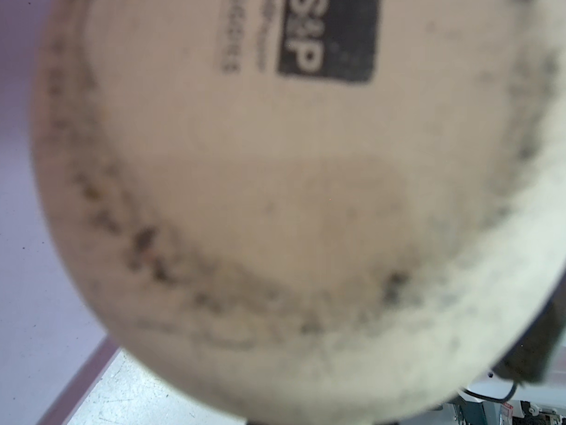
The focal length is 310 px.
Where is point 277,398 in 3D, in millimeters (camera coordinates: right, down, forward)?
(0, 27, 51)

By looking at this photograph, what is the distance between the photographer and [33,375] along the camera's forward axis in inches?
8.30

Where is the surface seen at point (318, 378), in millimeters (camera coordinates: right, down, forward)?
(6, 23, 49)

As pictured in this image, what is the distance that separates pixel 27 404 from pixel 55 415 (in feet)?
0.053

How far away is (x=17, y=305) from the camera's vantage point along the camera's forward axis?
208 millimetres

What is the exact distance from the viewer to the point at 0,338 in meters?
0.202

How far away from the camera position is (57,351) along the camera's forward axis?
0.722 feet

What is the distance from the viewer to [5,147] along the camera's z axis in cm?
20.9

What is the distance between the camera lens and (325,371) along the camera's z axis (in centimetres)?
4.8

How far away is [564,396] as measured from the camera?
0.309 meters

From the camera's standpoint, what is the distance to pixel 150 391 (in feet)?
0.855

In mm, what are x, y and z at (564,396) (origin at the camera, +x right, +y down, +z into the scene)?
(297, 180, 308)

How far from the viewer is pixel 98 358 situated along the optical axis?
23.5cm
